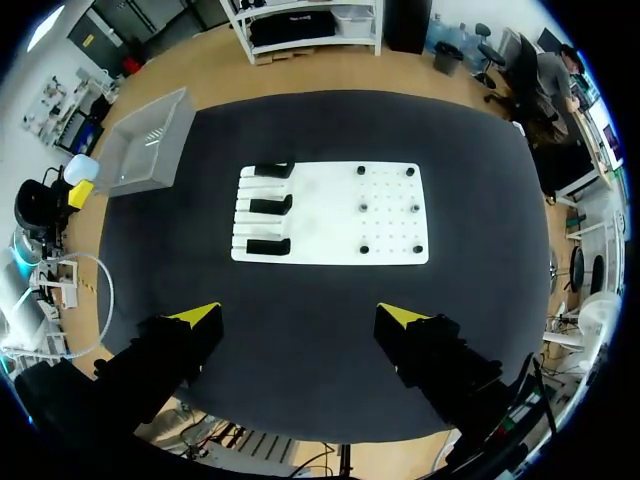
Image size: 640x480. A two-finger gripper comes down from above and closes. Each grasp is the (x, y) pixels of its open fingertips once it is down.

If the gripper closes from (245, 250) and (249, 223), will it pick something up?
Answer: No

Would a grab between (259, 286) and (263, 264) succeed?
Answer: No

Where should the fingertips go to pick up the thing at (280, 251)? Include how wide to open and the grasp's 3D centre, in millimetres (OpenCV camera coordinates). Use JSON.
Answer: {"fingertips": [[272, 263], [273, 235]], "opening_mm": 41, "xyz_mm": [-49, 22, 303]}

